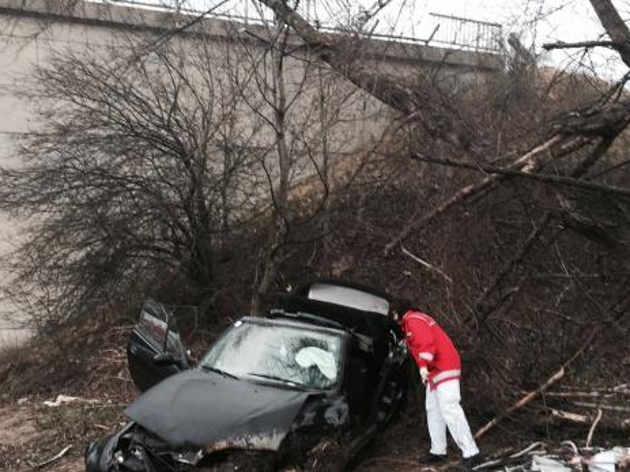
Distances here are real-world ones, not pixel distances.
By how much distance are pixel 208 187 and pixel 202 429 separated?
6.56 meters

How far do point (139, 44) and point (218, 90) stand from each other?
139cm

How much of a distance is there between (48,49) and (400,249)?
8291 millimetres

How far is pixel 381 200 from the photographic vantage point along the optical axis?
10.7 metres

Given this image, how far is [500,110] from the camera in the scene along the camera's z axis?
9.45m

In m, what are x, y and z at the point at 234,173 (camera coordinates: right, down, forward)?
(-1.22, -0.95, 11.33)

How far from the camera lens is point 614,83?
741cm

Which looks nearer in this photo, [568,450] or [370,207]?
[568,450]

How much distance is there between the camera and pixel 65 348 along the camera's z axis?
12.1 m

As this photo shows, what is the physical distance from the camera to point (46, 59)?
13.4 m

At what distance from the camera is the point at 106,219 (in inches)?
424

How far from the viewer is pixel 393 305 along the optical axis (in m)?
6.75

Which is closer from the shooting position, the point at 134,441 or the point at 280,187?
the point at 134,441

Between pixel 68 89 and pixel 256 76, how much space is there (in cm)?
286

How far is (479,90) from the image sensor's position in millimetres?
11295

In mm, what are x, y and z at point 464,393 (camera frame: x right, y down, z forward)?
(1467, 1547, 7277)

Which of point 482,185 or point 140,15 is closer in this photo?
point 482,185

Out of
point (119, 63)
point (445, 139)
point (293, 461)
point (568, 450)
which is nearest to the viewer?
point (293, 461)

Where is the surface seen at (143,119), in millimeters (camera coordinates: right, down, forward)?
(-2494, -1703, 10871)

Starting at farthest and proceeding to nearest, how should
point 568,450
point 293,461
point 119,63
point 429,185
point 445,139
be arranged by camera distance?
1. point 119,63
2. point 429,185
3. point 445,139
4. point 568,450
5. point 293,461

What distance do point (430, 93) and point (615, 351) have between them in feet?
11.8

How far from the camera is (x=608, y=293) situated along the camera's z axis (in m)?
7.31

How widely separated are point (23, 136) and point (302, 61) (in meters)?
4.40
